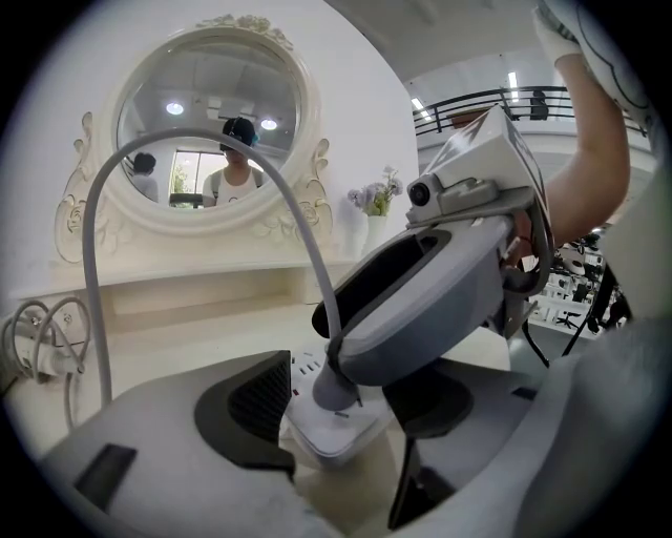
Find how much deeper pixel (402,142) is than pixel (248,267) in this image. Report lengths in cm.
47.9 cm.
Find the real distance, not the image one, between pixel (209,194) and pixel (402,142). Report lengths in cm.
93.5 cm.
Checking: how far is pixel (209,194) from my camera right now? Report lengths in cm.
26.3 cm.
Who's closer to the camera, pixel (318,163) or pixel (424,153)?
Pixel (318,163).
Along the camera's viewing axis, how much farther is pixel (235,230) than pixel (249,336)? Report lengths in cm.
10.7 cm.
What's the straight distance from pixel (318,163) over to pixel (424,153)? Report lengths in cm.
348.5 cm.
